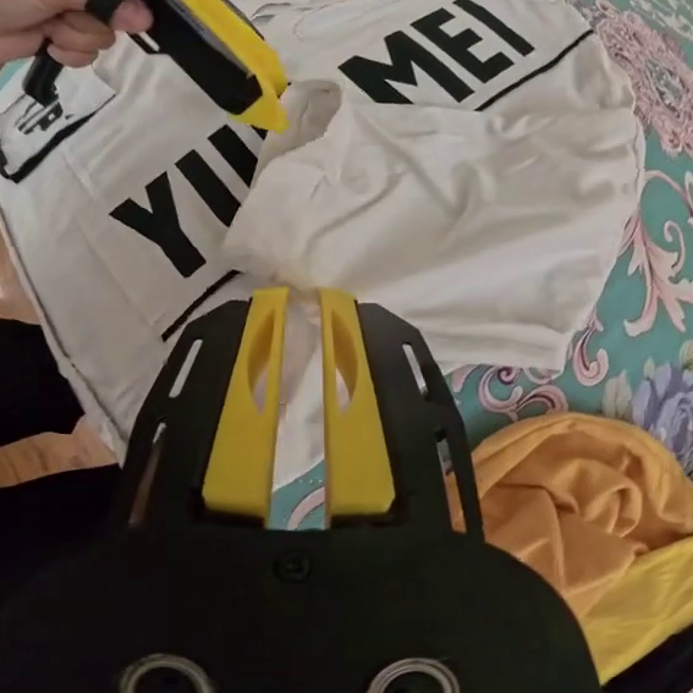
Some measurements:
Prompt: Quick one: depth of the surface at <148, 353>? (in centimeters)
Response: 21.6

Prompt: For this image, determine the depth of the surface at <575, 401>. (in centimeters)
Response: 23.4

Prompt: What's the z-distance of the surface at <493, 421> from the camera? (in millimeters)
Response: 232

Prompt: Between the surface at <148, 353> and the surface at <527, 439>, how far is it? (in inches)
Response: 10.6

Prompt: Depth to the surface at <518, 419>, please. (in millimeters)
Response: 234

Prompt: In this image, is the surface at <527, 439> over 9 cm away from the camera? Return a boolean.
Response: True

